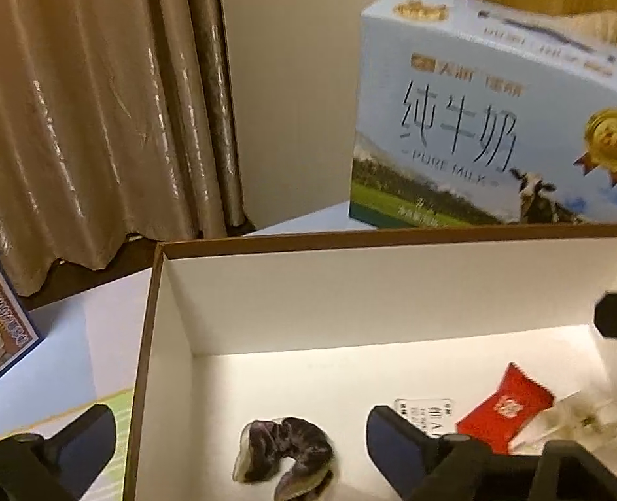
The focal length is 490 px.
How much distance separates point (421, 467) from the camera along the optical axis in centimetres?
10.1

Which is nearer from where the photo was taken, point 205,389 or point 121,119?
point 205,389

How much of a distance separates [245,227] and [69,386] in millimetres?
1206

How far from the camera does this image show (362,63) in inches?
14.18

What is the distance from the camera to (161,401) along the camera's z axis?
245 mm

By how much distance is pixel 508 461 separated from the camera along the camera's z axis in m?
0.084

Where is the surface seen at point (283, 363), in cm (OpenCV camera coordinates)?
(-1.8, 8.3, 35.3)

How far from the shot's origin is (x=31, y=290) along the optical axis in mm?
1336

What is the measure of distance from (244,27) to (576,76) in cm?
85.8

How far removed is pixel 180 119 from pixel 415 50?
3.317 feet

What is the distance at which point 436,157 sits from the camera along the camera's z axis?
0.383 metres

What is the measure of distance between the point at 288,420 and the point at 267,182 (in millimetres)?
983

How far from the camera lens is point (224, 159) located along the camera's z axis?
137.2 centimetres

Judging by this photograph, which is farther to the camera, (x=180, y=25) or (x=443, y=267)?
(x=180, y=25)

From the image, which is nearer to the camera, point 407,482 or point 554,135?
point 407,482

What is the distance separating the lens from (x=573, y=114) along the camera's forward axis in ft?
0.978

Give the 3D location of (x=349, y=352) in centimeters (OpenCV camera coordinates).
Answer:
(3.1, 7.6, 36.1)

